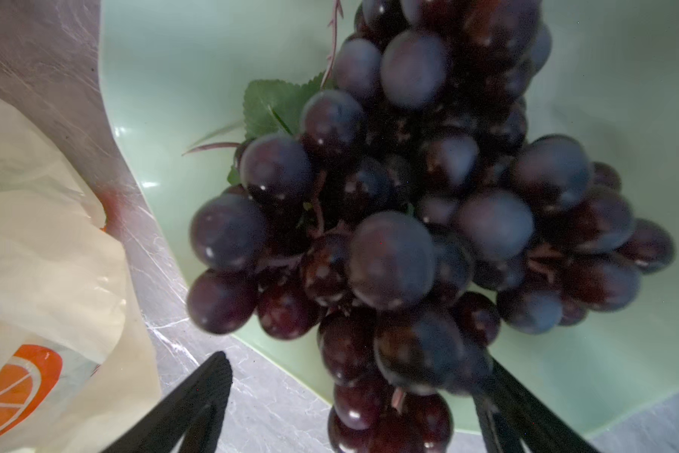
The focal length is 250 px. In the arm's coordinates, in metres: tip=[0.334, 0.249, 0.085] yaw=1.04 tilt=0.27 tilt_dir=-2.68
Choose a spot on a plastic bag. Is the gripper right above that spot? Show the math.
Plastic bag: pixel (56, 257)
Where the gripper would land: (350, 365)
Gap right in the picture ≈ -0.133 m
Gap up in the picture ≈ 0.027 m
Picture right, in the arm's axes = (cos(yaw), sin(yaw)) = (cos(1.04), sin(1.04)) = (0.506, 0.862)
Picture up, in the arm's axes = (-sin(yaw), cos(yaw)) = (-0.862, 0.506)
Move = gap right × picture right + gap up × picture up = -0.133 × (0.506, 0.862) + 0.027 × (-0.862, 0.506) = (-0.091, -0.101) m
Goal = tip + move = (0.334, 0.249) + (-0.091, -0.101) = (0.243, 0.148) m
Length of the move = √((-0.091)² + (-0.101)²) = 0.136 m
Lined up (within 0.02 m)? 0.136 ≥ 0.02, so no
